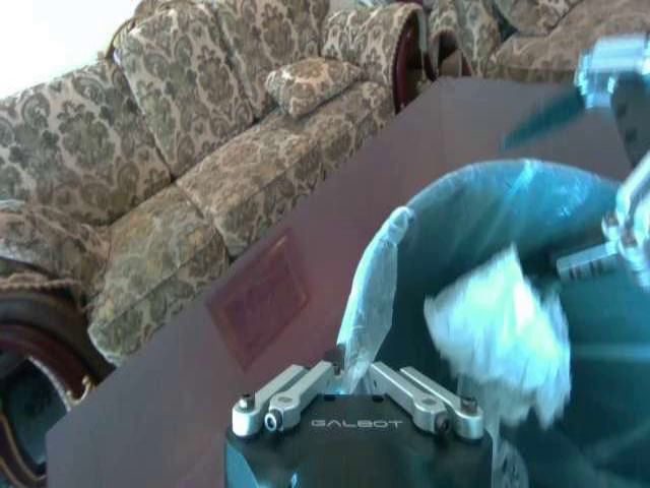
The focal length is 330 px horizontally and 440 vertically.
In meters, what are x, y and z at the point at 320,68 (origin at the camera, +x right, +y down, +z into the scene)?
(-0.050, -0.754, 1.853)

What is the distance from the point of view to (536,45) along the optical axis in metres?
1.612

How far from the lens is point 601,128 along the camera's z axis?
3.149ft

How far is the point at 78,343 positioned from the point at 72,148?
0.753 m

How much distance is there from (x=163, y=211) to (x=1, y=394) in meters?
0.738

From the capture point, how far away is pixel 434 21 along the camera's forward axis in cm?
182.0

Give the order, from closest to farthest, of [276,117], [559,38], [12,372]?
[12,372]
[559,38]
[276,117]

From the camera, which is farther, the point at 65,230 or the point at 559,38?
the point at 559,38

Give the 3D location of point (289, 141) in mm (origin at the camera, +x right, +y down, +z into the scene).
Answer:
(-195, -392, 1634)

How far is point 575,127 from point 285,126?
128.7cm

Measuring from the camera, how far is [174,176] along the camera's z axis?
5.858 ft

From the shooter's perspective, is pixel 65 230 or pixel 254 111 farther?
pixel 254 111

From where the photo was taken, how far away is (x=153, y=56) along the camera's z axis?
1.690 metres

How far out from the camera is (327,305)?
837 mm

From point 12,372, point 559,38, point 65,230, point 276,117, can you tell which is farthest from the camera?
point 276,117

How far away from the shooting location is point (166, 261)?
4.280ft

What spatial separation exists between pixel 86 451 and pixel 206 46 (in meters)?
1.601

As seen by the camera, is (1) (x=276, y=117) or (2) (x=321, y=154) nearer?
(2) (x=321, y=154)

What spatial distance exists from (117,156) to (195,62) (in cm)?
55.1

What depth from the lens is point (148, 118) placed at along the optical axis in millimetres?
1707

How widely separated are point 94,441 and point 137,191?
116.3cm

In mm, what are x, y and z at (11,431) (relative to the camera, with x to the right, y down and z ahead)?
(-1177, 512, 1221)

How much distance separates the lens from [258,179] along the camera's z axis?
1.480 metres
